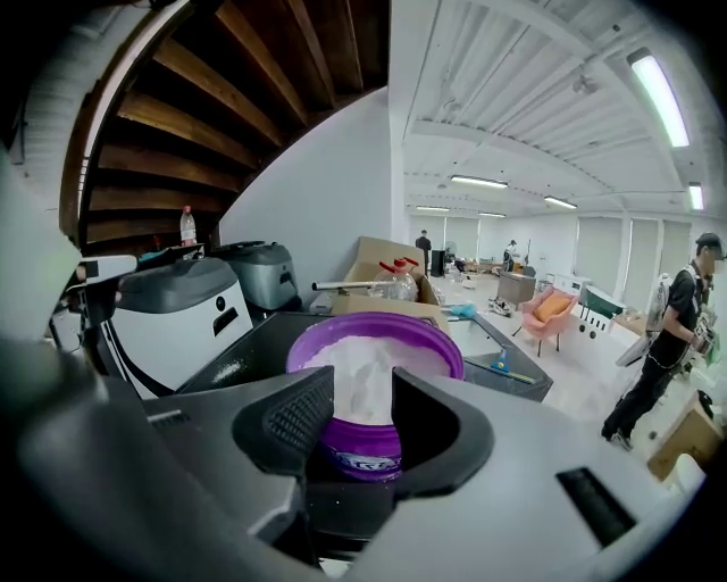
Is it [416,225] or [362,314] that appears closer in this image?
[362,314]

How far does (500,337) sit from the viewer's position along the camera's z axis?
878mm

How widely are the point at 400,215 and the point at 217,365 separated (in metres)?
1.878

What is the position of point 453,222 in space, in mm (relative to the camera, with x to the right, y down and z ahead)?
(2814, -1983, 4835)

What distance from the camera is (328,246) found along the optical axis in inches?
55.85

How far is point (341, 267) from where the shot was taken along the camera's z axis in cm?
147.4

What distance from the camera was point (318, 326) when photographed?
0.175 m

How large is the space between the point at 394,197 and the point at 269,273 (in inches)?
46.61

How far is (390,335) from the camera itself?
0.714 ft

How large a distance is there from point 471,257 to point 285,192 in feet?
18.782

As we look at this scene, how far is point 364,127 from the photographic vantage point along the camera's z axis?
1.121 meters

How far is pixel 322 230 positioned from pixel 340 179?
1.462ft

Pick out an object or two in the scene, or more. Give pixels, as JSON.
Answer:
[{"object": "tub", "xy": [369, 455]}]

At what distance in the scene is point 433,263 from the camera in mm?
5293

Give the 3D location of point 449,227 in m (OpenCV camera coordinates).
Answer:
(2.667, -1.803, 4.891)

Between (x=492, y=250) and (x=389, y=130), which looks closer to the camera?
(x=389, y=130)

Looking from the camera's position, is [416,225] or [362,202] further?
[416,225]

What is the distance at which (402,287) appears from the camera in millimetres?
817
